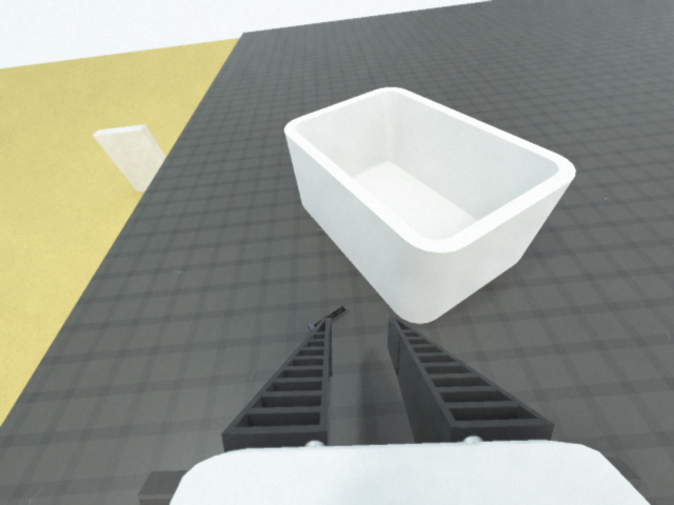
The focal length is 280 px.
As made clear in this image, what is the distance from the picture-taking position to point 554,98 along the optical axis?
36.6 cm

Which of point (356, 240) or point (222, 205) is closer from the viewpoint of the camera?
point (356, 240)

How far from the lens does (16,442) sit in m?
0.161

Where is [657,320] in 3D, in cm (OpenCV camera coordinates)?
(19.8, 4.2, 17.2)

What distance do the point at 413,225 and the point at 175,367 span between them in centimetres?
20.4

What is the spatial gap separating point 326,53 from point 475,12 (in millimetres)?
411

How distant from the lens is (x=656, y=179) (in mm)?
252

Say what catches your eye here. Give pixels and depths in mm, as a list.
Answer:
- bolt (331,315): 188 mm
- bin (427,190): 265 mm

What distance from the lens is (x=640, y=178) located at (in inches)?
10.02

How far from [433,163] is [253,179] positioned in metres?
0.188

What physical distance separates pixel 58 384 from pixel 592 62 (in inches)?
28.62

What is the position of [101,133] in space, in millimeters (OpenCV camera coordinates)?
(-1129, -573, 1340)

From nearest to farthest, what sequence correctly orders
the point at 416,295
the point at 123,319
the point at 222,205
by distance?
the point at 416,295 < the point at 123,319 < the point at 222,205

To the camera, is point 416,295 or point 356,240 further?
point 356,240

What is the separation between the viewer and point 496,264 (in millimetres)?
180

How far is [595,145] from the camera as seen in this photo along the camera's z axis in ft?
0.958

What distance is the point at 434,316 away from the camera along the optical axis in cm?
18.0

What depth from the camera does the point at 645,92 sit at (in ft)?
1.165
